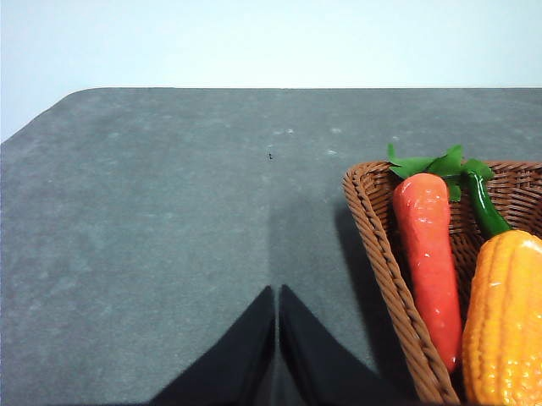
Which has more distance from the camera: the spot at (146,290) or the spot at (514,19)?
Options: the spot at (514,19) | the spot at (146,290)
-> the spot at (514,19)
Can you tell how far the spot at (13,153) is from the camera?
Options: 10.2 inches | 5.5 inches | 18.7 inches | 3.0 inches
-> 18.7 inches
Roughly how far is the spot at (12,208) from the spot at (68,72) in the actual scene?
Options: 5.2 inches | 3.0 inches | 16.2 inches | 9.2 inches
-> 16.2 inches
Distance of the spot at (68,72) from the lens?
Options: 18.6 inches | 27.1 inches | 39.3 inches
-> 27.1 inches
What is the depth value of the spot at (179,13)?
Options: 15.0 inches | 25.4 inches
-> 25.4 inches
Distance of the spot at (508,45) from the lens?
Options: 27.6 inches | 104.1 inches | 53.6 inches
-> 27.6 inches
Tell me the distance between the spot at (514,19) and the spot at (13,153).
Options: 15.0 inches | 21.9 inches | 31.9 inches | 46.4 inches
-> 31.9 inches
